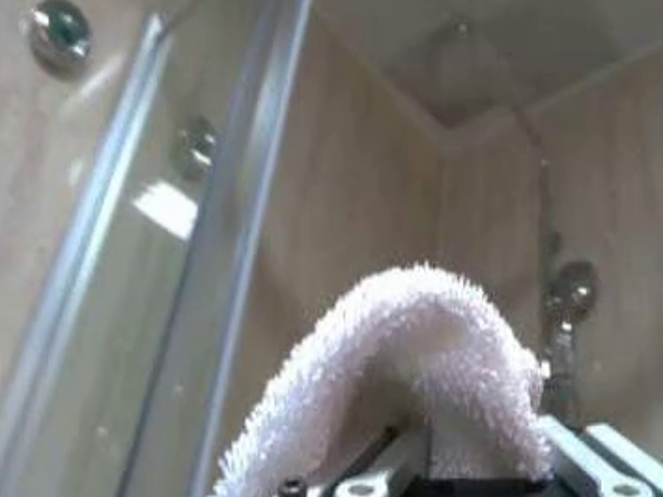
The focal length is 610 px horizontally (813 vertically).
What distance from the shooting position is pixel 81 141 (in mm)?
1142

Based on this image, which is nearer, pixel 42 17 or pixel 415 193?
pixel 42 17

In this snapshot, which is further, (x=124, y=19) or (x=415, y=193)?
(x=415, y=193)

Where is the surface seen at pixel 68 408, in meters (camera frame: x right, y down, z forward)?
(-0.371, 0.172, 0.977)

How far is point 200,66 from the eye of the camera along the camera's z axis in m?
1.143

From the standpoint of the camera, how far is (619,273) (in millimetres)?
1224

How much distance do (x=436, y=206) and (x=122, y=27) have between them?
0.883 metres

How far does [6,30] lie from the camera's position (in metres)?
1.109

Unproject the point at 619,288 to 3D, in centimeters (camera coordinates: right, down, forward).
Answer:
(61.2, 6.5, 121.2)

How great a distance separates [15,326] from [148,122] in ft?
1.089

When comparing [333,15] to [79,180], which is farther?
[333,15]

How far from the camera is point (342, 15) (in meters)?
1.537

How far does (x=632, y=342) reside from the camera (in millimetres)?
1146

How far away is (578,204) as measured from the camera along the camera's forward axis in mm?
1377

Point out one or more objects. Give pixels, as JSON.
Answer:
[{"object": "towel", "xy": [400, 354]}]

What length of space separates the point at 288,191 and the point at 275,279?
0.158m

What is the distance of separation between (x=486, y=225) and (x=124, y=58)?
0.905 meters

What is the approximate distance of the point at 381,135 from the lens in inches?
64.89
